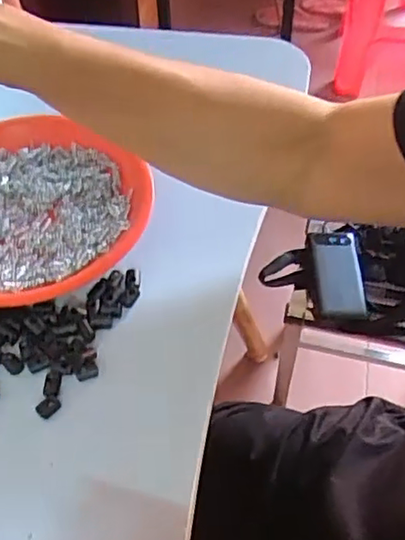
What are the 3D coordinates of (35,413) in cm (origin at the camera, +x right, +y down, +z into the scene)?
(-10.5, 9.1, 37.0)

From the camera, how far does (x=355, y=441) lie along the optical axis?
522 mm

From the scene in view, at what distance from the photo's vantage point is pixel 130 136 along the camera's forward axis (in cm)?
37.5

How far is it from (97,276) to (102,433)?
0.12 m

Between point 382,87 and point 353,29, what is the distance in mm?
160

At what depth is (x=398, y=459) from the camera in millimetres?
480

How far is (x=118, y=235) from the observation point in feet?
1.47

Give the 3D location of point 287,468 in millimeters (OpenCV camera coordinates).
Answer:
(73, 172, 520)

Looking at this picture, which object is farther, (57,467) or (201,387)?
(201,387)

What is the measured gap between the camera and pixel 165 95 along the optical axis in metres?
0.36

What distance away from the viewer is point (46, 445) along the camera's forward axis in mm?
359

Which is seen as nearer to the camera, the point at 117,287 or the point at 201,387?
the point at 201,387

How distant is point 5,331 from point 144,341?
0.317 ft

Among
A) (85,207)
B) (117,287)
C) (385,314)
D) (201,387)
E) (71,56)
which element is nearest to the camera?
(71,56)

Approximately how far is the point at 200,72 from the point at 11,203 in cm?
19.5

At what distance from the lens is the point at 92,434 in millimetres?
366

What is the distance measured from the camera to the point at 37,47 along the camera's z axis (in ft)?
1.10

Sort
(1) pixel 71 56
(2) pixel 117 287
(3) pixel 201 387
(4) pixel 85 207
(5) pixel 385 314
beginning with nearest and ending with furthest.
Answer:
(1) pixel 71 56
(3) pixel 201 387
(2) pixel 117 287
(4) pixel 85 207
(5) pixel 385 314

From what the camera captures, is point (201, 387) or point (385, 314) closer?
point (201, 387)

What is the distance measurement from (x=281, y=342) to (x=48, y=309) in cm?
77.2

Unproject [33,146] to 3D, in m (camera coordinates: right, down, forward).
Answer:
(-0.145, -0.105, 0.509)

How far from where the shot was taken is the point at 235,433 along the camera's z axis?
1.857 ft

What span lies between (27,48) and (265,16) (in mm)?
1598
